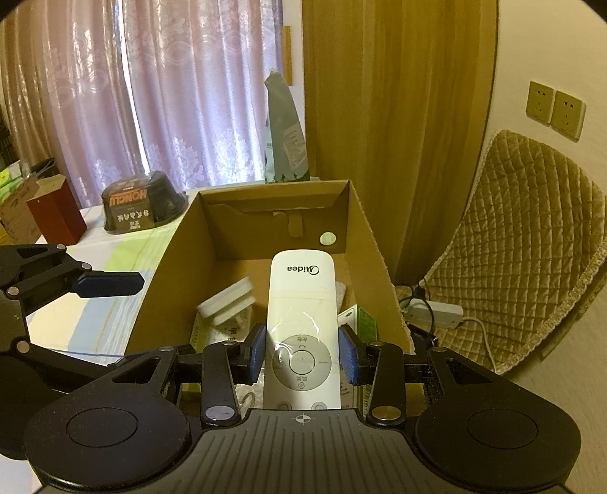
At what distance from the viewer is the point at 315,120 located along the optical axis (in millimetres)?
578

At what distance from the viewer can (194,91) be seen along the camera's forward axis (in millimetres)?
1164

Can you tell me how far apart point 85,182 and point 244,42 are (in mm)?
1215

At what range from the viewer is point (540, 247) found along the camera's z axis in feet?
1.37

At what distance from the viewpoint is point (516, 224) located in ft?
1.60

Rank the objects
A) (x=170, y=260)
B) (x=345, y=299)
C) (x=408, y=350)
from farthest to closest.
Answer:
1. (x=345, y=299)
2. (x=170, y=260)
3. (x=408, y=350)

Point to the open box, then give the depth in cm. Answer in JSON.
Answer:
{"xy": [159, 288], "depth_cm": 24.8}

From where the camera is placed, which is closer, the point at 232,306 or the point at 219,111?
the point at 232,306

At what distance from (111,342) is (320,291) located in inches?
13.61

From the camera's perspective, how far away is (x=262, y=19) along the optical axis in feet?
3.06

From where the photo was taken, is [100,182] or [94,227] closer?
[94,227]

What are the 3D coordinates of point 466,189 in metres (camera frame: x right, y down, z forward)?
(0.489, -0.220, 0.730)

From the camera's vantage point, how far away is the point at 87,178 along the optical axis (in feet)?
4.25

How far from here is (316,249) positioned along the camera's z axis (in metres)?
0.44

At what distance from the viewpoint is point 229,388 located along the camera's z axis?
0.219 ft

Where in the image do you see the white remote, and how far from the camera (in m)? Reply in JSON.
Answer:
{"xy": [301, 304], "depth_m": 0.152}

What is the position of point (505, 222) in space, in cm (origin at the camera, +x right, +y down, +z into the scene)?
(46.1, -9.0, 52.0)

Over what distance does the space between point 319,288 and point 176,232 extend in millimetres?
209

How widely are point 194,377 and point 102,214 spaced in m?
0.72
